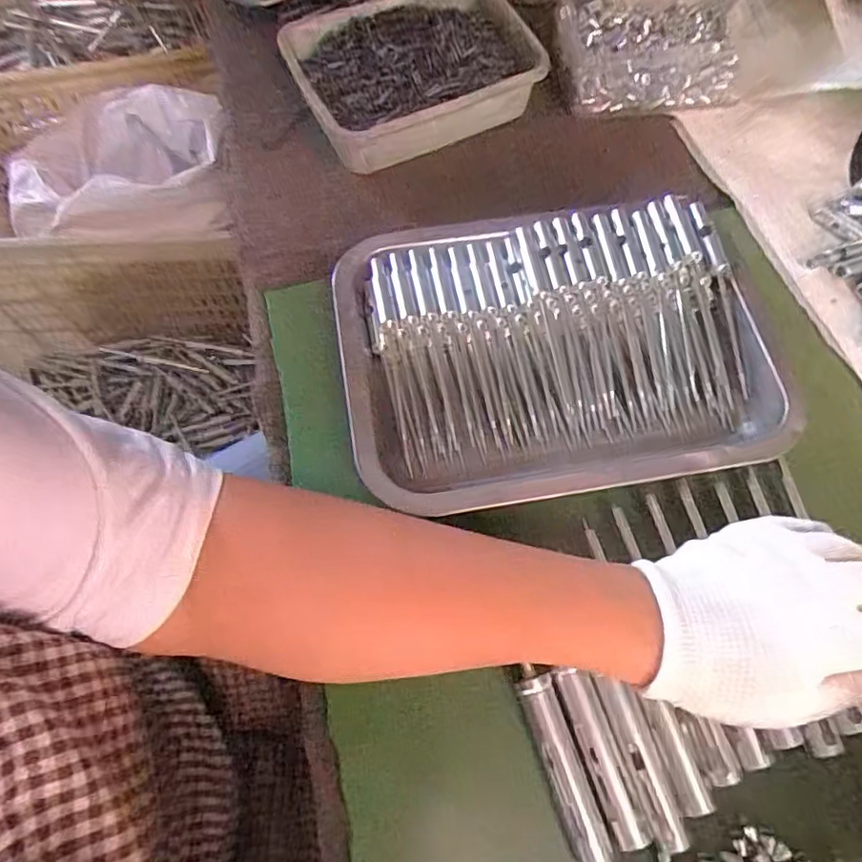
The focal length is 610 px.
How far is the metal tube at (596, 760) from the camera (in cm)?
30.2
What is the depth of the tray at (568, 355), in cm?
37.4
